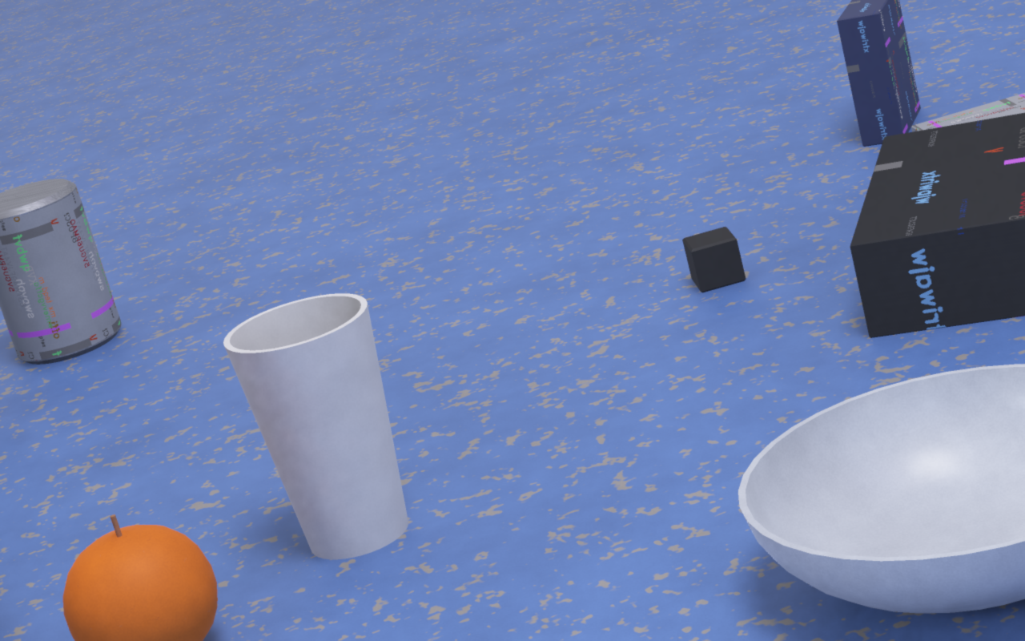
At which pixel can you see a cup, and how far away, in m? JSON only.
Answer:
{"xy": [324, 420], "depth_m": 1.033}

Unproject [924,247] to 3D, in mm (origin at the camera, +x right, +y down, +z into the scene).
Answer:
(212, -38, 1134)

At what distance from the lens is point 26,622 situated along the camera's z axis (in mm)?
1090

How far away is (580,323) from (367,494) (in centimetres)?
28.1

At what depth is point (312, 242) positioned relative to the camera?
5.308 feet

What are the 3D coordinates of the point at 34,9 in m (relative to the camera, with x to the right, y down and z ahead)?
(-0.690, -0.449, 3.188)

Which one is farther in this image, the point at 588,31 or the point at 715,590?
the point at 588,31

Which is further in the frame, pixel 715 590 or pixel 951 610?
pixel 715 590

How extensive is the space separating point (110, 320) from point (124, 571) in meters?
0.559

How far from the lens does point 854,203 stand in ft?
4.535

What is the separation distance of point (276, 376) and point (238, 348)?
4.4 centimetres

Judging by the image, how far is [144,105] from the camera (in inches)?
89.90

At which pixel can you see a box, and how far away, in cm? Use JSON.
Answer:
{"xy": [878, 68], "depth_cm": 146.7}

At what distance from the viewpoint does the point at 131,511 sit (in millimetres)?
1196

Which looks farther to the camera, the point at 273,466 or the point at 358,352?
the point at 273,466

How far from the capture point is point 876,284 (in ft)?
3.768

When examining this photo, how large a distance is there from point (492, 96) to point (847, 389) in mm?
864

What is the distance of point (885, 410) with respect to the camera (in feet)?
3.179

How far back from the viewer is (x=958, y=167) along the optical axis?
1.219 metres
